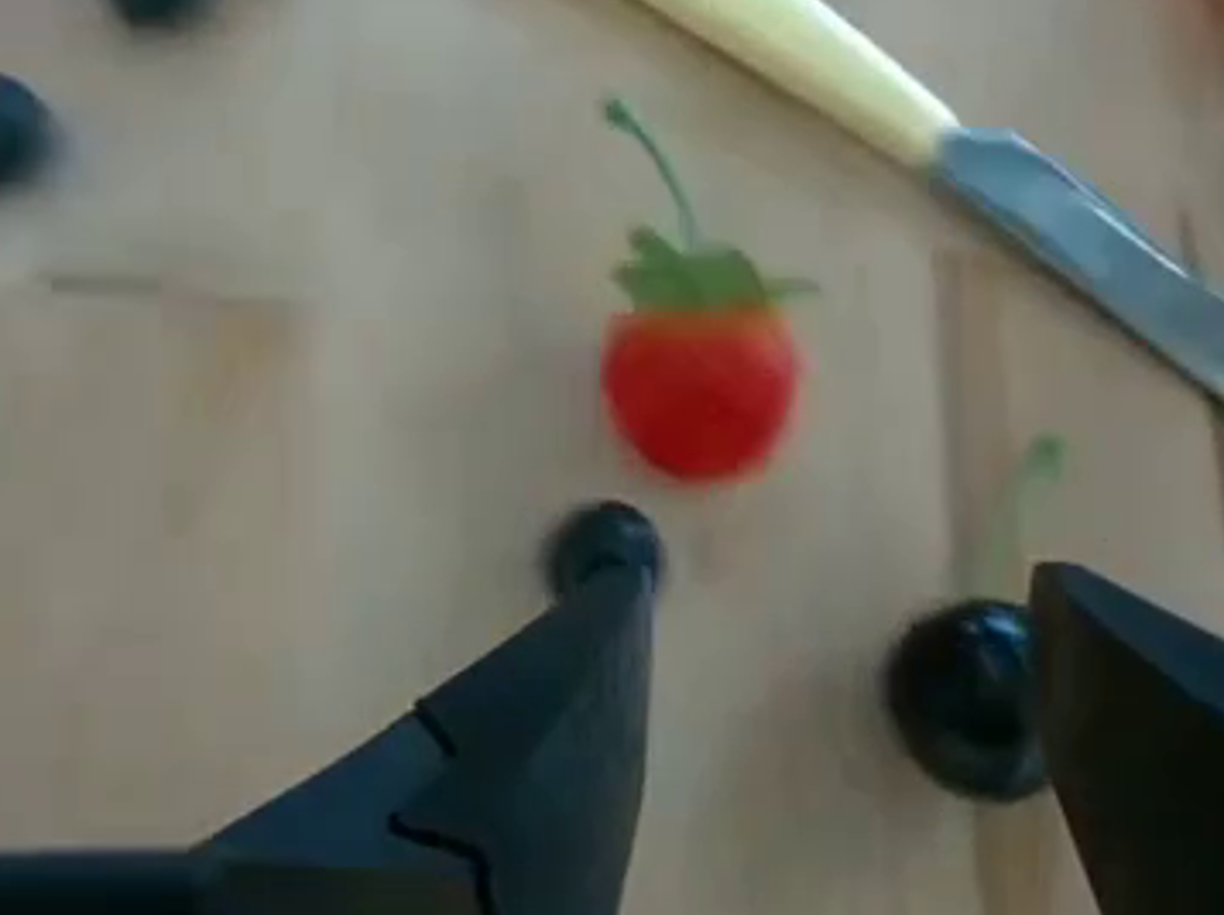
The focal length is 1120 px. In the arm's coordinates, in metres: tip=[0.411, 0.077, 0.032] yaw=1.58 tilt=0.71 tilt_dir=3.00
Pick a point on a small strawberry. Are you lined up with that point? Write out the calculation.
Small strawberry: pixel (701, 385)
Spot straight below the gripper: (795, 674)
Error right in the picture: about -0.015 m
Error up in the picture: about 0.034 m
Picture right, in the arm's axes = (cos(yaw), sin(yaw)) = (cos(1.58), sin(1.58)) = (-0.009, 1.000)
Picture up, in the arm's axes = (-sin(yaw), cos(yaw)) = (-1.000, -0.009)
Move = error right * picture right + error up * picture up = -0.015 * (-0.009, 1.000) + 0.034 * (-1.000, -0.009) = (-0.034, -0.015) m
Target = tip + move = (0.411, 0.077) + (-0.034, -0.015) = (0.377, 0.062) m
Distance to move = sqrt((-0.034)^2 + (-0.015)^2) = 0.037 m
Lined up (within 0.02 m)? 0.037 >= 0.02, so no
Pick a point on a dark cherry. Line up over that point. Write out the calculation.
Dark cherry: pixel (965, 683)
Spot straight below the gripper: (795, 674)
Error right in the picture: about 0.018 m
Error up in the picture: about -0.002 m
Picture right, in the arm's axes = (cos(yaw), sin(yaw)) = (cos(1.58), sin(1.58)) = (-0.009, 1.000)
Picture up, in the arm's axes = (-sin(yaw), cos(yaw)) = (-1.000, -0.009)
Move = error right * picture right + error up * picture up = 0.018 * (-0.009, 1.000) + (-0.002) * (-1.000, -0.009) = (0.002, 0.018) m
Target = tip + move = (0.411, 0.077) + (0.002, 0.018) = (0.413, 0.095) m
Distance to move = sqrt(0.002^2 + 0.018^2) = 0.018 m
Lined up already (within 0.02 m)? 0.018 < 0.02, so yes
